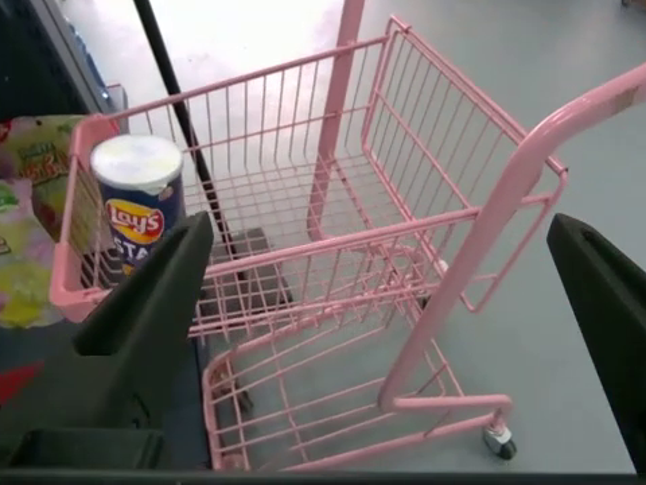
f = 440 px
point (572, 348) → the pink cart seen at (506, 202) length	0.947 m
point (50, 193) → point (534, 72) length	2.091 m
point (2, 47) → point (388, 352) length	0.934 m
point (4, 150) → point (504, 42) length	2.280 m
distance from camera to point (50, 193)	0.652 m
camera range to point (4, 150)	0.634 m
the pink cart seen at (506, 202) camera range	0.373 m
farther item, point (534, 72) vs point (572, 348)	Point (534, 72)
